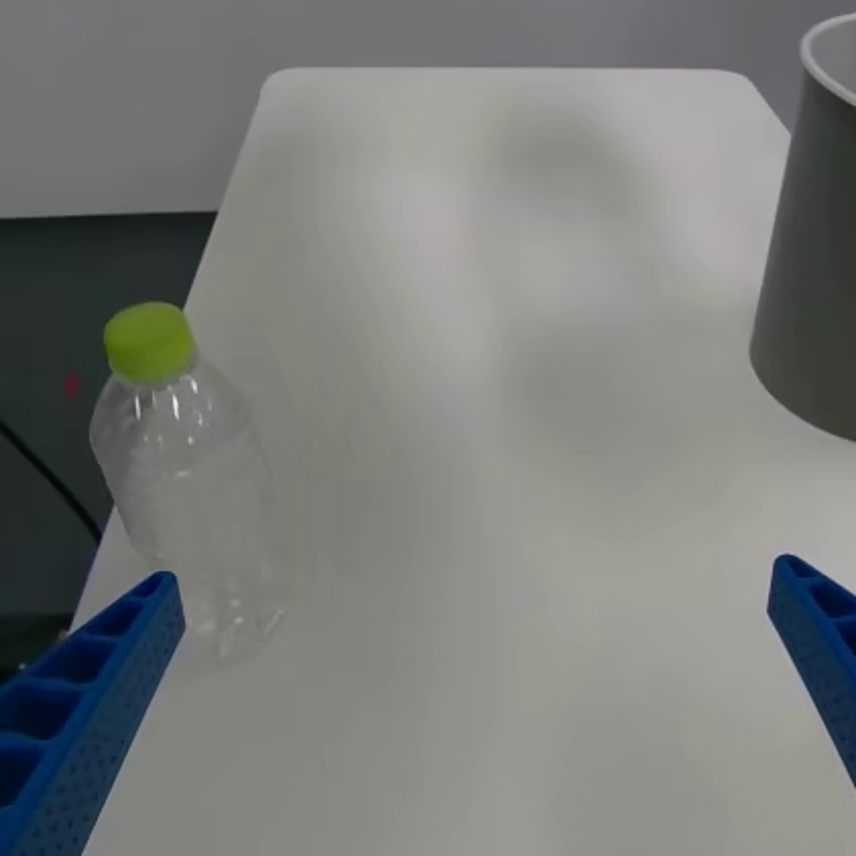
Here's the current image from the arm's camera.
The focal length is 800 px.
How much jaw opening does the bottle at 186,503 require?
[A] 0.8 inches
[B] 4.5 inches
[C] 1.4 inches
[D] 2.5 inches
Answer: [D] 2.5 inches
